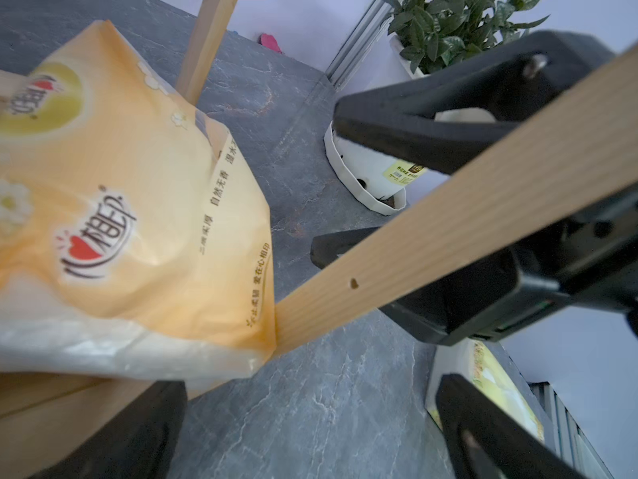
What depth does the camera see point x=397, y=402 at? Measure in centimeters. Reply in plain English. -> The distance from the camera to point x=397, y=402 is 23.9 cm.
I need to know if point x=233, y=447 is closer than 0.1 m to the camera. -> no
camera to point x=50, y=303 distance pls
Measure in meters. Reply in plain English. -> The distance from the camera to point x=50, y=303 is 0.064 m.
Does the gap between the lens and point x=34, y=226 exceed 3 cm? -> yes
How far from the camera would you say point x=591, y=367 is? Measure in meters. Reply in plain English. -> In this image, the depth of point x=591, y=367 is roughly 0.480 m.
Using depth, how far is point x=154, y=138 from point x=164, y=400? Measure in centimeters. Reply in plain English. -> The distance from point x=154, y=138 to point x=164, y=400 is 9.0 cm.
